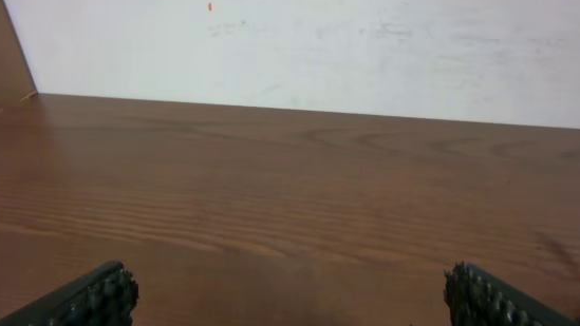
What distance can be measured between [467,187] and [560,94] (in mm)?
305

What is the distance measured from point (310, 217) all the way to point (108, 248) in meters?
0.199

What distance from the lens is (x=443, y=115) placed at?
60.0cm

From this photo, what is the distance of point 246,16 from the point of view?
0.544 metres

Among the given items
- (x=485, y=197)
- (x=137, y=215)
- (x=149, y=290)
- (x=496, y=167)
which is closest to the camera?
(x=149, y=290)

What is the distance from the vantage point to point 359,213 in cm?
37.6

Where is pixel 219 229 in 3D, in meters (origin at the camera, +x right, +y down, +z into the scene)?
(-0.071, 0.067, 0.348)

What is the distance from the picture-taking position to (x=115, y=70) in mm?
609

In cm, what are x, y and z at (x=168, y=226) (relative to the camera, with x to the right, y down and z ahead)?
(-12.4, 6.5, 35.0)

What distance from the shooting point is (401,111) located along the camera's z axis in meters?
0.603

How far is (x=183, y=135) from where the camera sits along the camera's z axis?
1.699ft

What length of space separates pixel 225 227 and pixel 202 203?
0.164 feet

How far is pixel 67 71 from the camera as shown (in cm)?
61.7

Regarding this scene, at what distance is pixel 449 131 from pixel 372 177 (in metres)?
0.215

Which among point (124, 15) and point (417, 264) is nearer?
point (417, 264)

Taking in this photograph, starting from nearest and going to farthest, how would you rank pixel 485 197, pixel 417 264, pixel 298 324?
pixel 298 324 → pixel 417 264 → pixel 485 197

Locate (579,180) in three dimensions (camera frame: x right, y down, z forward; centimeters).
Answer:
(38.6, 2.4, 44.9)

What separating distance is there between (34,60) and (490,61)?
2.579 ft

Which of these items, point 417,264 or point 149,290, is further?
point 417,264

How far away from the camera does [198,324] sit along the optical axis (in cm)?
26.0

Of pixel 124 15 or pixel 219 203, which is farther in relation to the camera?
pixel 124 15

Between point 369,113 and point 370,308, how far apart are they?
0.400 metres

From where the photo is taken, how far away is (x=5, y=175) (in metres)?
0.415
